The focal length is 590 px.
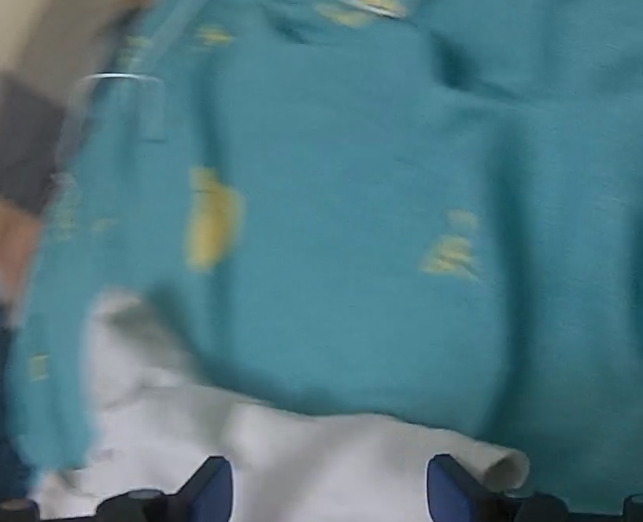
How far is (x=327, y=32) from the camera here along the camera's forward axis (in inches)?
14.15

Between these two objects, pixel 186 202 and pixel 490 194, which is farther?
pixel 186 202

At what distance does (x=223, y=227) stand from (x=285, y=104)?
8.7 centimetres

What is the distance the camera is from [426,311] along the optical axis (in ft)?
0.713

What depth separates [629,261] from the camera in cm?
16.2

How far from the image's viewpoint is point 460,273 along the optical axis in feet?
0.696

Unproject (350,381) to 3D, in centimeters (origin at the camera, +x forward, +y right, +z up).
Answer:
(23.5, 1.2, -4.9)

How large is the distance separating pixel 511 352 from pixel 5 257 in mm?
864

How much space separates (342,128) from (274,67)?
112mm

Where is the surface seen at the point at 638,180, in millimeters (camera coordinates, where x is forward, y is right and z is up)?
(169, 102, 28)

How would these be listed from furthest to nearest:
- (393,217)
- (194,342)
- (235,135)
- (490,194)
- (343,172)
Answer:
(235,135) → (194,342) → (343,172) → (393,217) → (490,194)

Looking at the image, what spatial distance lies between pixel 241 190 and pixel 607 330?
0.808 feet

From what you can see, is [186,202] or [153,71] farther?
[153,71]

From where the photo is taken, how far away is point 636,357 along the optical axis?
14.7cm

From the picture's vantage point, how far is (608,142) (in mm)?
181

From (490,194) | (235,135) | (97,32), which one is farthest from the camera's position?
(97,32)

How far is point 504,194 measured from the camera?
204 millimetres

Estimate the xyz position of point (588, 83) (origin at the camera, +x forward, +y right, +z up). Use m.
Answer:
(0.200, 0.100, 0.070)

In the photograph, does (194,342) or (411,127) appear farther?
(194,342)

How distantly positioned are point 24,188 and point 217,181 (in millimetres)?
542

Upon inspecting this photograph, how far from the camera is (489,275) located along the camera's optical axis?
7.69 inches

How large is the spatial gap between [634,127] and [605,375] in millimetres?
86

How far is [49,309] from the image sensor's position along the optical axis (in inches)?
25.38
